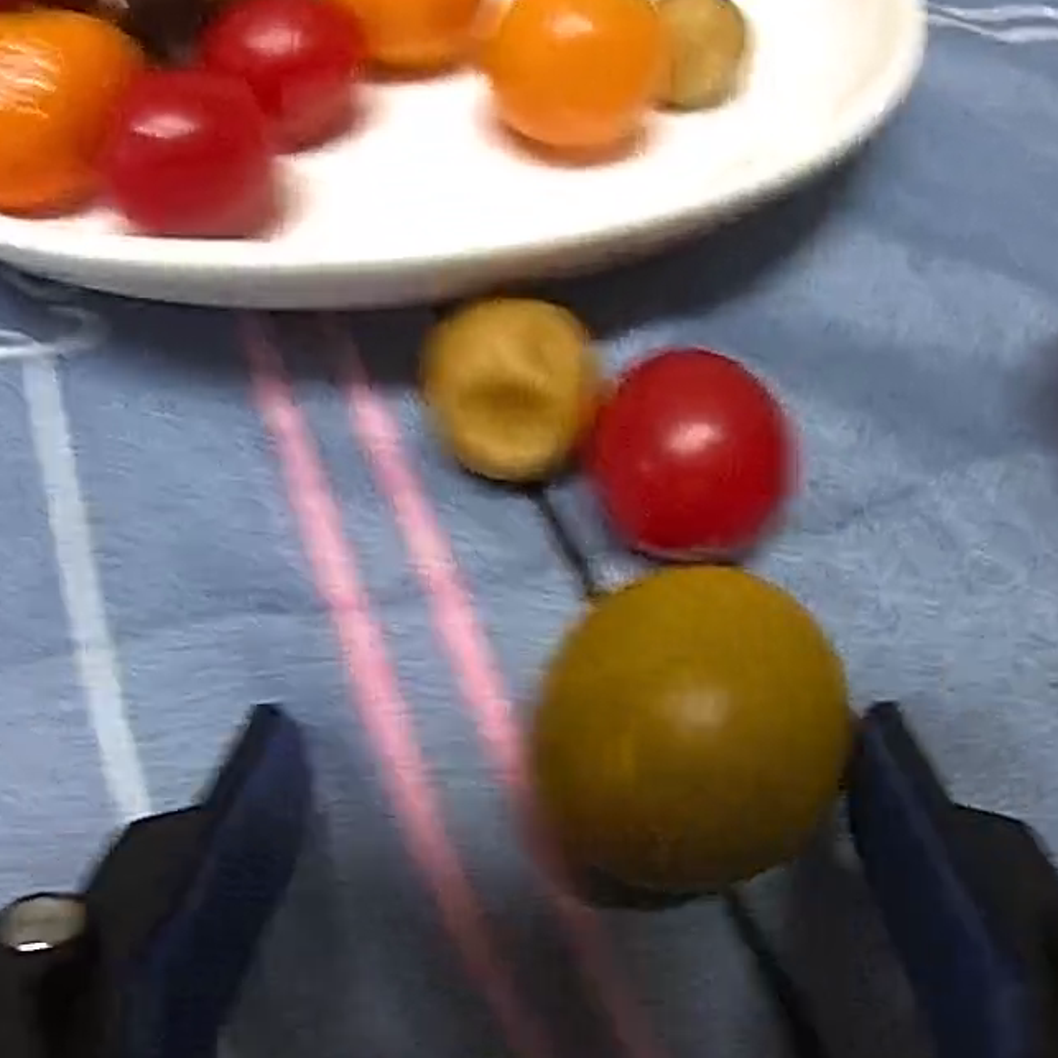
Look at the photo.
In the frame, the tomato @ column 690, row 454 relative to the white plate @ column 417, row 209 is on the right.
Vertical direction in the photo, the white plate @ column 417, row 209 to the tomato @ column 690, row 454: down.
